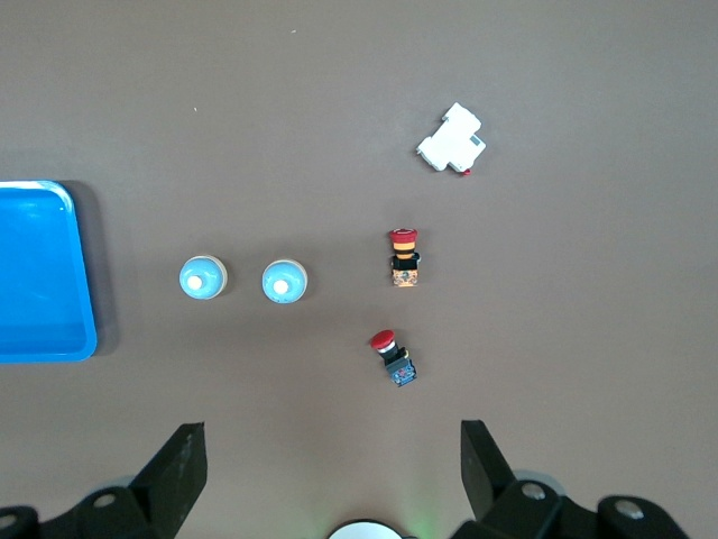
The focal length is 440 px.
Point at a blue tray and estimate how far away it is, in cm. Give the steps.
Position in the image: (46, 309)
Edges: (48, 181), (48, 361)
Size in pixels = 361 - 181 = 180 px
Real size ≈ 26.3 cm
Distance = focal length × real size / size in pixels = 440 × 26.3 / 180 = 64.3 cm
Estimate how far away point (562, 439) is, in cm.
67.7
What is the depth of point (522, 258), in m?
0.618
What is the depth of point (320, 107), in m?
0.583
